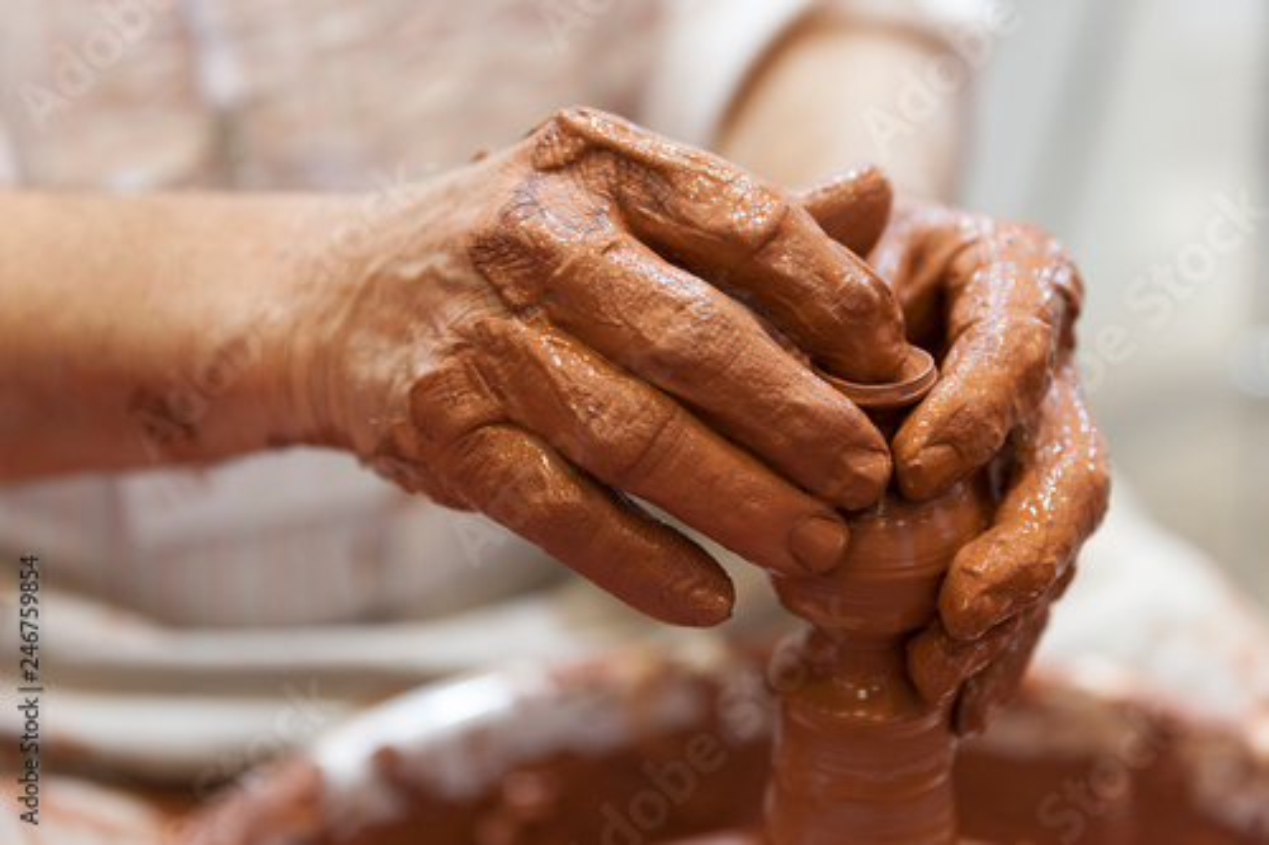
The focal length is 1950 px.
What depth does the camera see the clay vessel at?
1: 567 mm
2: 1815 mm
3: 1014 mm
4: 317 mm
1
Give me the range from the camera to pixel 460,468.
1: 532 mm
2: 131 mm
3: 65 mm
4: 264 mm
1
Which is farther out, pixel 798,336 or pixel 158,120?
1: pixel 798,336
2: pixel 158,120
2
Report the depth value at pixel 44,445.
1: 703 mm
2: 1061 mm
1
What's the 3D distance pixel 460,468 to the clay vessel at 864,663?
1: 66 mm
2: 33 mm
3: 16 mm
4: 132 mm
4
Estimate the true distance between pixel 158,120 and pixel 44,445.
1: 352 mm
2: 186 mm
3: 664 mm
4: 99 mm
2
